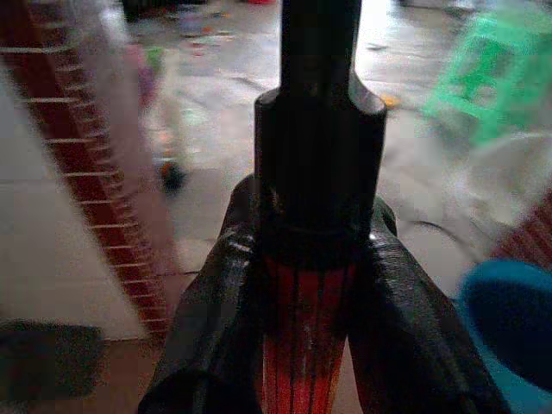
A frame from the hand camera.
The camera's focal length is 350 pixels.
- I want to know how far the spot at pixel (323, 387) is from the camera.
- About 9.3 cm.
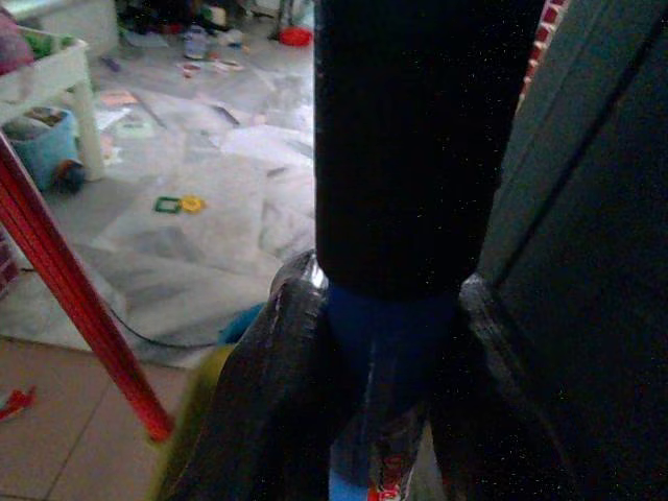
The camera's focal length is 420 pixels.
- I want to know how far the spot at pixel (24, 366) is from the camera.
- About 87.4 cm.
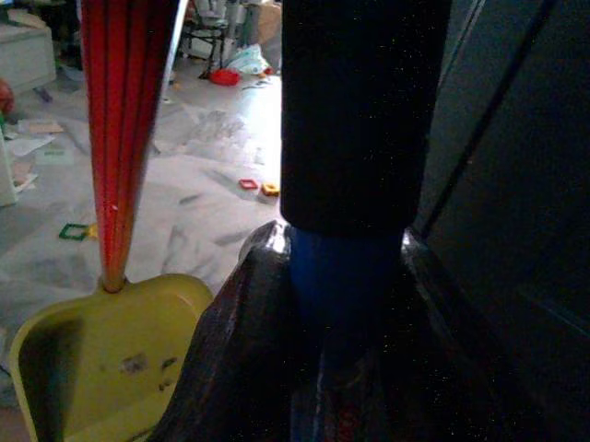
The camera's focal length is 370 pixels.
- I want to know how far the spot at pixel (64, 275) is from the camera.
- About 106.2 cm.
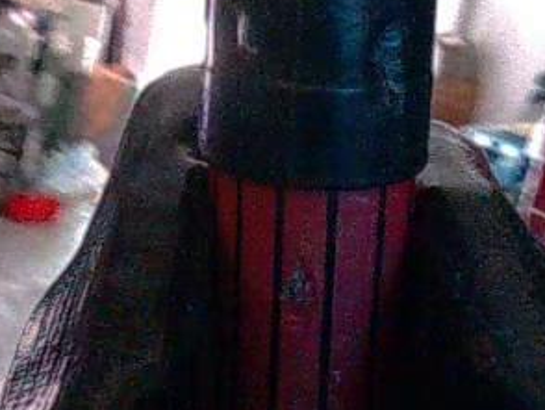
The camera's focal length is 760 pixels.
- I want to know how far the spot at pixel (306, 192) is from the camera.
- About 6.7 cm.
